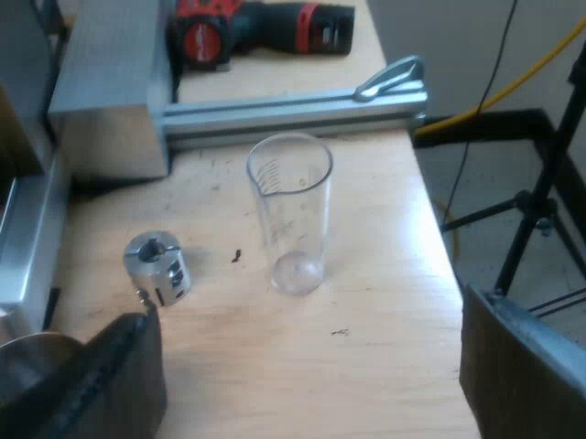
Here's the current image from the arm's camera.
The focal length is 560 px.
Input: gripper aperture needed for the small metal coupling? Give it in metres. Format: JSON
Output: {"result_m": 0.038}
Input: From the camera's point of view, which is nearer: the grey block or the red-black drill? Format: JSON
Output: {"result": "grey block"}
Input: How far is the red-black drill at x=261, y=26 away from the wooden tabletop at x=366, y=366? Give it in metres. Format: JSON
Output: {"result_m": 0.406}
